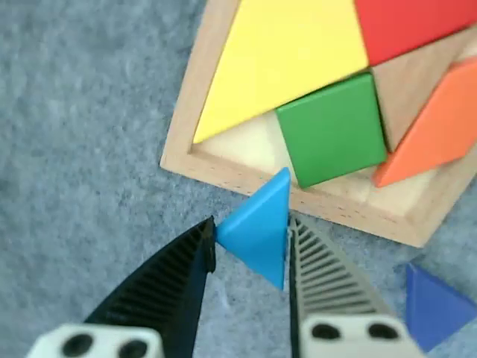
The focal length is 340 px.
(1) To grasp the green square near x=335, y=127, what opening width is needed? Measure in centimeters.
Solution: Best guess: 3.6 cm.
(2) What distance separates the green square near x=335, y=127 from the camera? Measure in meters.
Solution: About 0.125 m.
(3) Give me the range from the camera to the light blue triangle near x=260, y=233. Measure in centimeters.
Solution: The camera is 11.9 cm from the light blue triangle near x=260, y=233.
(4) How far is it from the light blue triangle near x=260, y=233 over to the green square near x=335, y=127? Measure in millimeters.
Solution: It's about 48 mm.
